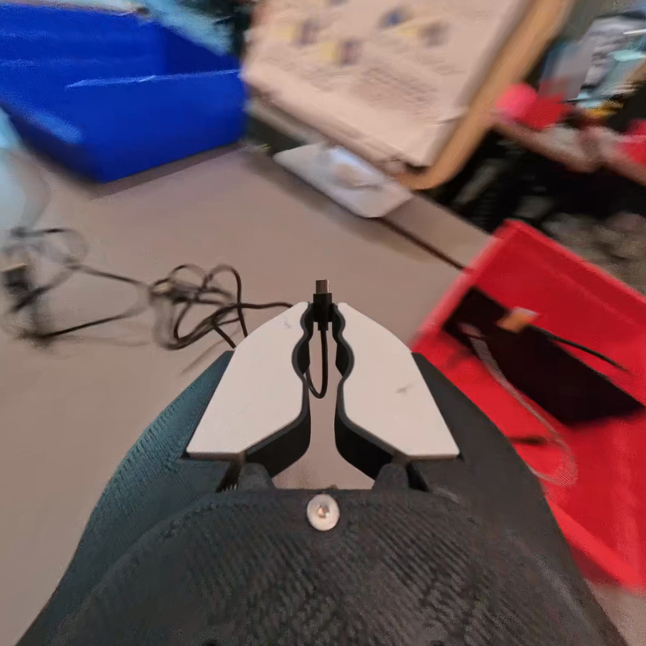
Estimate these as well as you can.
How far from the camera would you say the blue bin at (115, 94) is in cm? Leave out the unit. 28.9
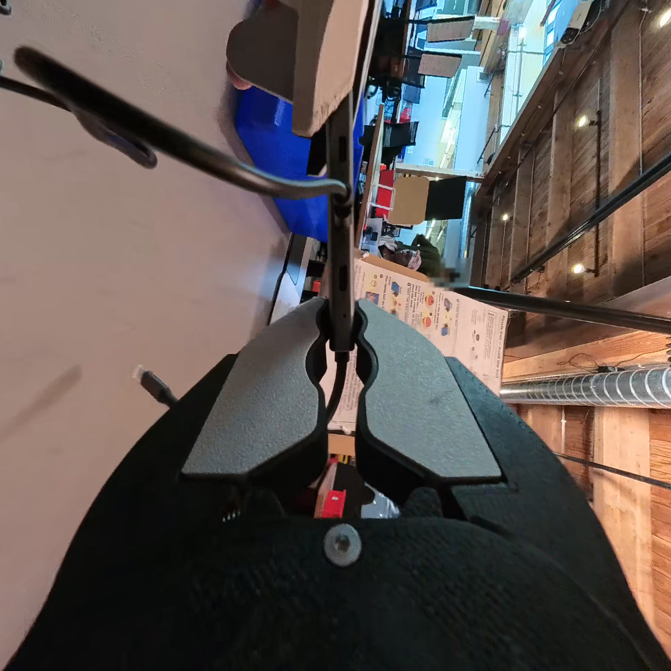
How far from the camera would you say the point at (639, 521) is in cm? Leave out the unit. 273.3
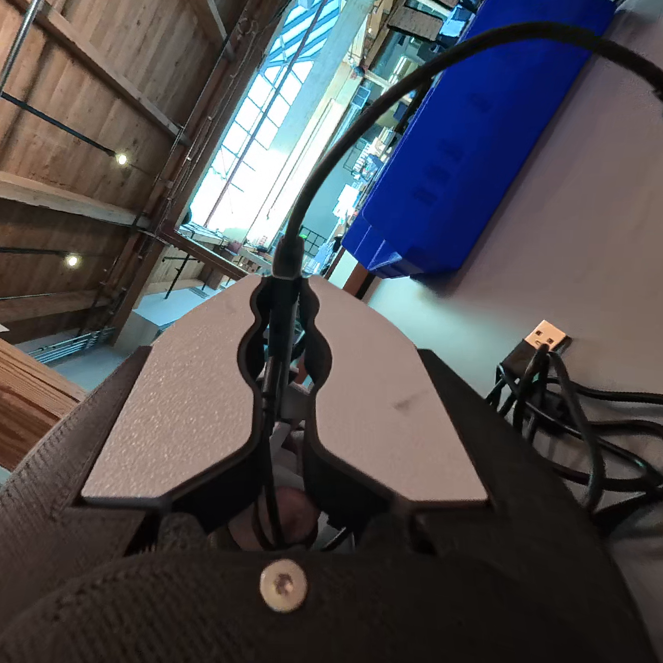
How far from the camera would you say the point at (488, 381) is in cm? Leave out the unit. 23.4
